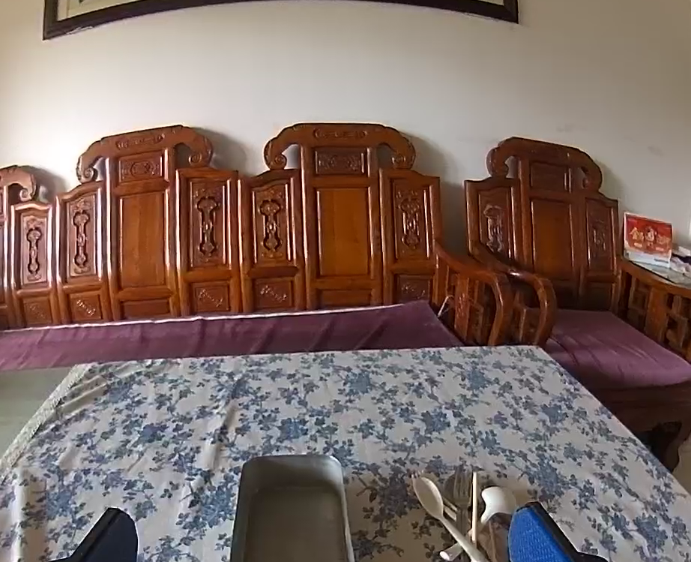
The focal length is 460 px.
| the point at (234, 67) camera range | 1.523 meters |
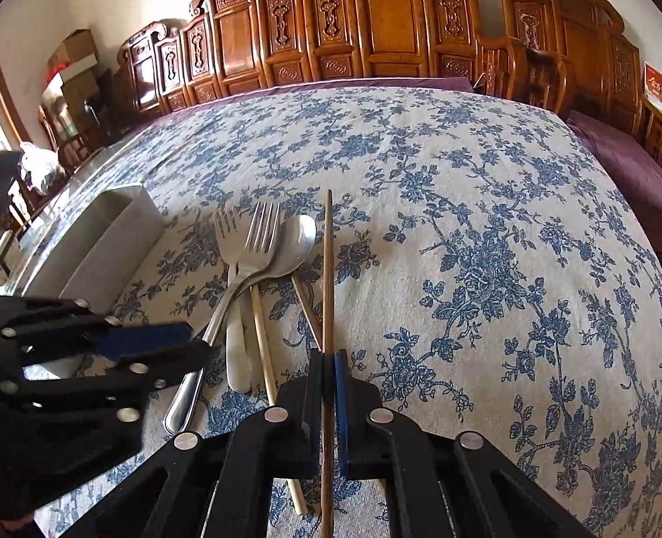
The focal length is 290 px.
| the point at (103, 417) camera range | 0.066 meters |
